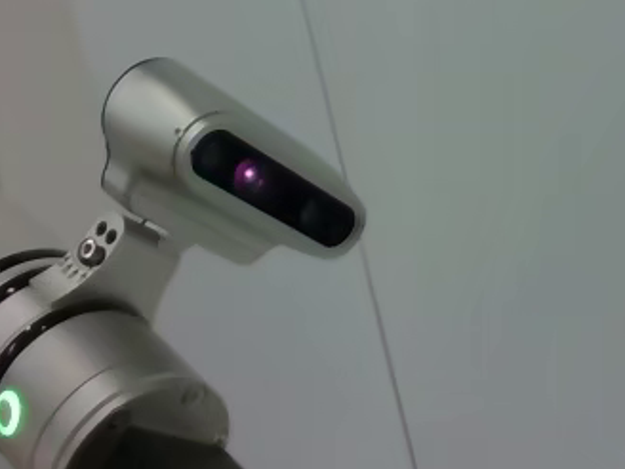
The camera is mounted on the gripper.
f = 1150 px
Query: Say whether point [340, 16] sits closer to the lens than point [604, 294] does. Return a boolean.
Result: false
Query: Looking at this photo, is point [604, 65] or point [39, 187] farther from where the picture was taken?
Result: point [39, 187]
Query: Which is the more faraway one, point [429, 422] or point [599, 86]?
Result: point [429, 422]
Query: what depth is point [545, 147] at
Result: roughly 612 mm
